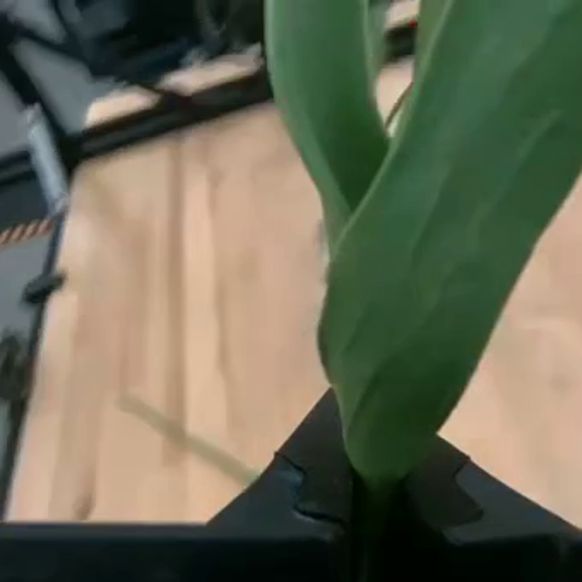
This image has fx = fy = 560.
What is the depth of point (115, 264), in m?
0.704
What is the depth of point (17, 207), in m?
2.439
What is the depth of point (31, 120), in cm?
80.1
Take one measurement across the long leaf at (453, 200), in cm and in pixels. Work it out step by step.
Real size ≈ 1.8 cm
Opposite edges: (385, 161), (533, 245)
Size in pixels = √((533 − 385)² + (245 − 161)²) = 170 px
